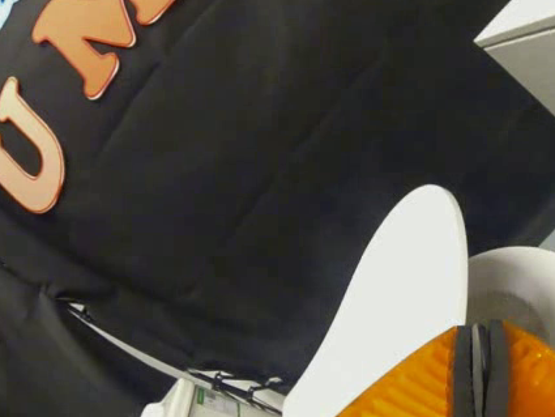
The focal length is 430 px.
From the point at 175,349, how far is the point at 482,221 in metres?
1.15

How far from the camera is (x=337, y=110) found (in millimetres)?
976

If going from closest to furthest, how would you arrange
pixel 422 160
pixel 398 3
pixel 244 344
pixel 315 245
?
pixel 398 3, pixel 422 160, pixel 315 245, pixel 244 344

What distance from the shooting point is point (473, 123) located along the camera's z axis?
0.94 m

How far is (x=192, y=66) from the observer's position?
3.206 ft

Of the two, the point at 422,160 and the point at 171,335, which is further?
the point at 171,335

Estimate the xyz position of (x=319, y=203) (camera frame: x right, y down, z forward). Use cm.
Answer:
(10.6, -1.5, 108.6)

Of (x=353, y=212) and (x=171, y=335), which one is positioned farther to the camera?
(x=171, y=335)

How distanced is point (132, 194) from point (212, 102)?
0.37 m

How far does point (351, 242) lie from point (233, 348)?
2.128 feet

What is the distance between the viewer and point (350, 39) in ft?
2.95

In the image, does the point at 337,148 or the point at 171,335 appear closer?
the point at 337,148

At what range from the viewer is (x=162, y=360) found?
1.44 metres

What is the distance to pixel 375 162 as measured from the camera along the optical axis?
3.347 ft

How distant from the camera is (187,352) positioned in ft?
4.74

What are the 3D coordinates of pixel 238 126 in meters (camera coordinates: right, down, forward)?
(-0.103, -0.217, 1.025)

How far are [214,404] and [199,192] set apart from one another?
2.091 feet

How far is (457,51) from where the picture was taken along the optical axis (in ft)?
2.86

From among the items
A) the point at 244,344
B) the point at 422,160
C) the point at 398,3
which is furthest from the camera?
the point at 244,344

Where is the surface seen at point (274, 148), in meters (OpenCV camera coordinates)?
(-0.009, -0.162, 1.036)

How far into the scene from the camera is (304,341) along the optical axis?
134.5 centimetres

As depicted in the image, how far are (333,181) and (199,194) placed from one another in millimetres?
357

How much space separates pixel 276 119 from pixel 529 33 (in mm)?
780
